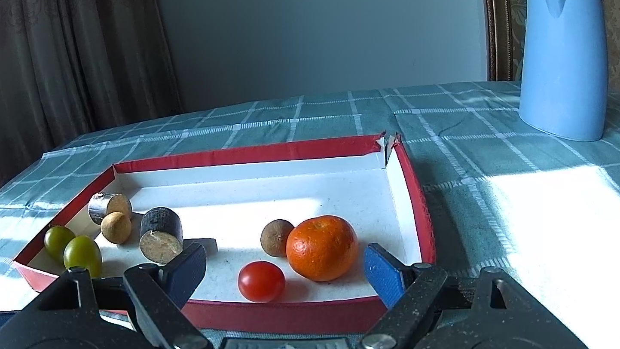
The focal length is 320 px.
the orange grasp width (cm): 4.4
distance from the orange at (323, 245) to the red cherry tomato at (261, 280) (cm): 4.1
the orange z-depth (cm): 18.3
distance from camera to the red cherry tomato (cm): 17.9
